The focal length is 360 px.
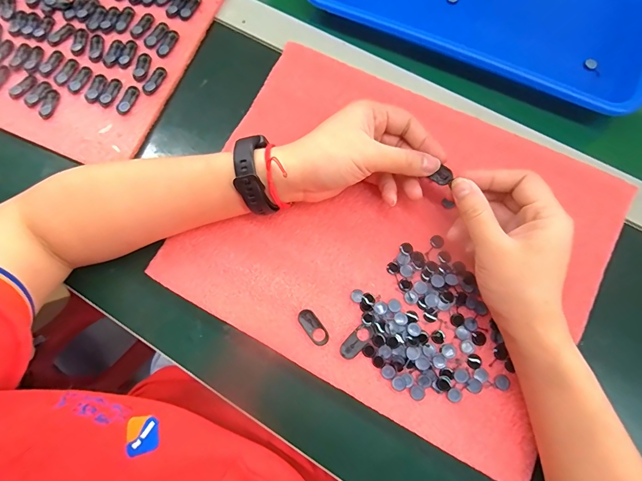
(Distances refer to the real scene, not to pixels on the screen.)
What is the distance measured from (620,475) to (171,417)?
29.5 cm

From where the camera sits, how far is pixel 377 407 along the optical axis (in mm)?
276

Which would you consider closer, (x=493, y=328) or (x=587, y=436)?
(x=587, y=436)

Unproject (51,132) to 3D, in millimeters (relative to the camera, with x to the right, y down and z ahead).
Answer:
(-264, -106, 352)

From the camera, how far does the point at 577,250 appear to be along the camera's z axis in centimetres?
29.9

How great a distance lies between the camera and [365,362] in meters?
0.286

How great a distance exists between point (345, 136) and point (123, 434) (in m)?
0.250

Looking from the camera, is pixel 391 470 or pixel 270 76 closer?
pixel 391 470

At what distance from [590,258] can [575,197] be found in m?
0.052

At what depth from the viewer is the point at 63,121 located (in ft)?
1.162

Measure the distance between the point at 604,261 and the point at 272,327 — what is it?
0.914ft

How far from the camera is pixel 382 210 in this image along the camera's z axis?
315mm

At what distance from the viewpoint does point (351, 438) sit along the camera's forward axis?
28.8cm

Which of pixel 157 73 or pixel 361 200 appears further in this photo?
pixel 157 73

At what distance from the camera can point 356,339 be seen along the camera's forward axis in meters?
0.290

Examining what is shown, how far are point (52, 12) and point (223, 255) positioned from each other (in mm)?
335

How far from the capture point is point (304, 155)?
10.26 inches

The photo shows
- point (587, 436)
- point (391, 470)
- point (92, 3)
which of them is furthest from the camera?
point (92, 3)

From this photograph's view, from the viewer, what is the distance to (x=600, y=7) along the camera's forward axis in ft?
1.226

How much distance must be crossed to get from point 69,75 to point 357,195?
317mm

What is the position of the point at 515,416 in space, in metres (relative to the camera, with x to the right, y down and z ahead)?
(0.148, 0.133, 0.272)

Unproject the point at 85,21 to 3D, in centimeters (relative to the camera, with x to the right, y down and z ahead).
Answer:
(-25.0, -23.3, 38.1)

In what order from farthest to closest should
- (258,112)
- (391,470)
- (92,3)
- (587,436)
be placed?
(92,3) > (258,112) > (391,470) > (587,436)
